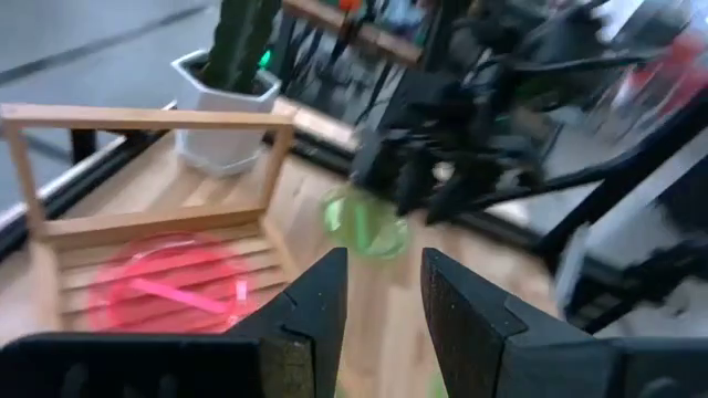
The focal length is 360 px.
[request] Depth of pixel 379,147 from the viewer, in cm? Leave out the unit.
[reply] 69.7
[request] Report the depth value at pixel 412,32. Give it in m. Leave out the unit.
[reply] 1.743
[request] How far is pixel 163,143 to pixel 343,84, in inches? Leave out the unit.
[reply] 92.8
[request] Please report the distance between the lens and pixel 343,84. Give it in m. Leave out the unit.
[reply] 2.764
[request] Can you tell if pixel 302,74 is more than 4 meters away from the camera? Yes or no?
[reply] no
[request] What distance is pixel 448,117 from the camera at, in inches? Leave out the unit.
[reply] 14.0
